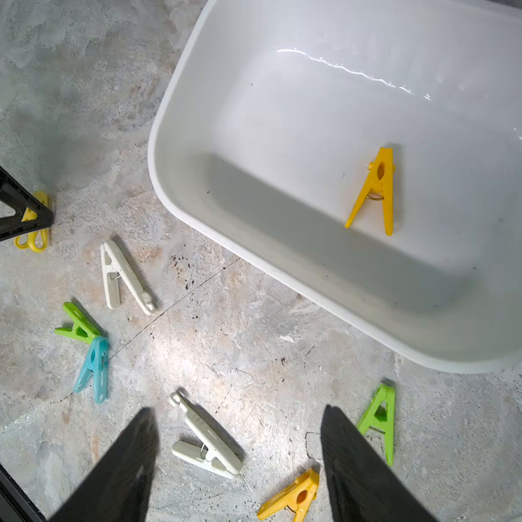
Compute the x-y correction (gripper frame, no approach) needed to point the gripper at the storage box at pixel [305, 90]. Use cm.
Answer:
right 5.5 cm / up 9.4 cm
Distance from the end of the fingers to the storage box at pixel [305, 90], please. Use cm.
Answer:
22.7 cm
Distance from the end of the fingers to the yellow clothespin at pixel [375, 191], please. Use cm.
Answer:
18.0 cm
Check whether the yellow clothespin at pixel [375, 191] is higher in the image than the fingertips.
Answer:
yes
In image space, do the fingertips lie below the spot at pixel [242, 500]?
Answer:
no
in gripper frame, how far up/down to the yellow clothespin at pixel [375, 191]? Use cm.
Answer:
up 3.3 cm
